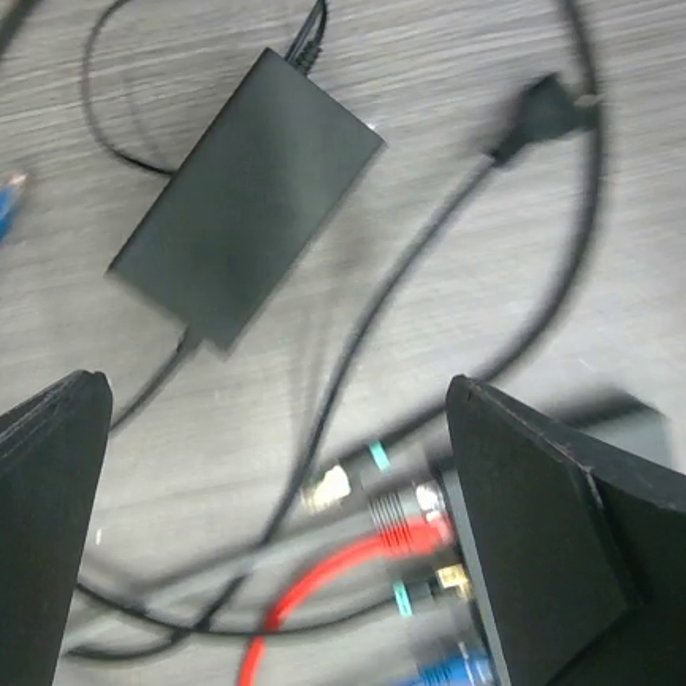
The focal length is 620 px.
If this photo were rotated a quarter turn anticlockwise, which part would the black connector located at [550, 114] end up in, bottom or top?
Top
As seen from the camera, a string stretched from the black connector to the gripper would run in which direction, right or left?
Left
